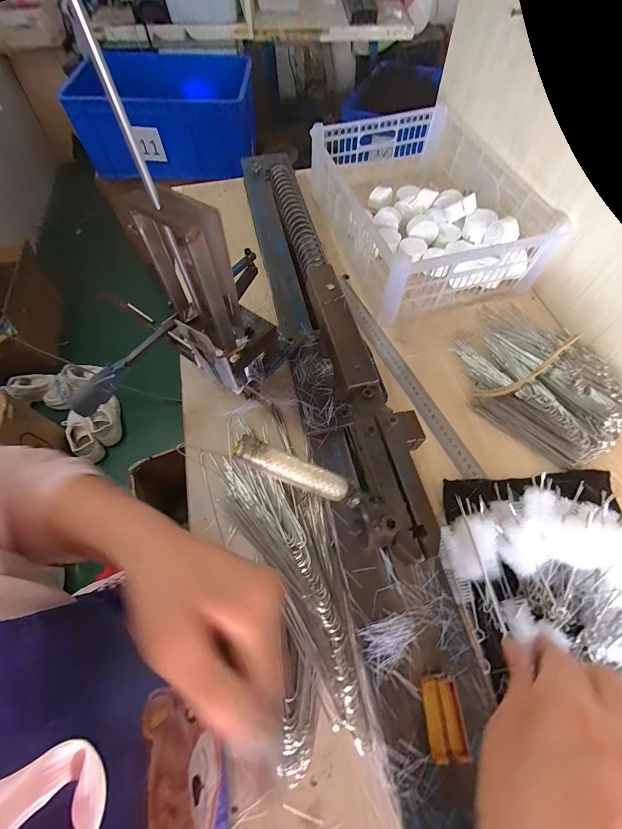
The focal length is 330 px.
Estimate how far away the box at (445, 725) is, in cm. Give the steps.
Edge pixels: (433, 675), (447, 765)
Actual size ≈ 7.5 cm
Apparent size = √((447 − 433)² + (765 − 675)²) = 91 px
Distance = focal length × actual size ÷ apparent size = 330 × 7.5 ÷ 91 = 27.2 cm
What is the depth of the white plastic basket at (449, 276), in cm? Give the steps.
Edge pixels: (345, 267), (562, 212)
Actual size ≈ 39.4 cm
Apparent size = √((562 − 345)² + (267 − 212)²) = 224 px
Distance = focal length × actual size ÷ apparent size = 330 × 39.4 ÷ 224 = 58.0 cm
